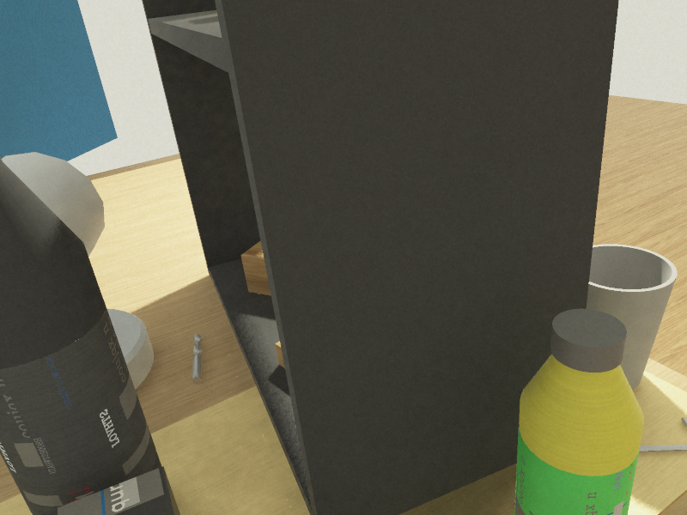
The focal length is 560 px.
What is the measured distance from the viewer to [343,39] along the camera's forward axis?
0.218 m

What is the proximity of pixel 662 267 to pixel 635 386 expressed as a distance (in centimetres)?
9.3

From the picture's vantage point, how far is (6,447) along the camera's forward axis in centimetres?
29.1

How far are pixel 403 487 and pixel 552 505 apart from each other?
98mm

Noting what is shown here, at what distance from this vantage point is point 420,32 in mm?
229

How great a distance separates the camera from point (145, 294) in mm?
642

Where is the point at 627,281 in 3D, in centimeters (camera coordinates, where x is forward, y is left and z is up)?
(42.8, -21.8, -1.8)

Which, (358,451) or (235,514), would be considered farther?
(235,514)

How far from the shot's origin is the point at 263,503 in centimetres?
36.2

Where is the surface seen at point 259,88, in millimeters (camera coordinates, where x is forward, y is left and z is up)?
(213, 32, 65)

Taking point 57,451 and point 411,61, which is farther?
point 57,451

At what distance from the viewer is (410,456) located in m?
0.327

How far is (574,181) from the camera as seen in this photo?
292mm

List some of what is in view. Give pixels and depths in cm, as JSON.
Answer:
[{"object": "bottle", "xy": [579, 423], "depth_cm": 24.2}]

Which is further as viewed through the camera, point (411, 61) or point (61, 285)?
point (61, 285)

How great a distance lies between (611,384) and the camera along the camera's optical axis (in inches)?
9.46

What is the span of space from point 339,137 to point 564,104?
0.118m

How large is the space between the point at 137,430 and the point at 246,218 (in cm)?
35.0
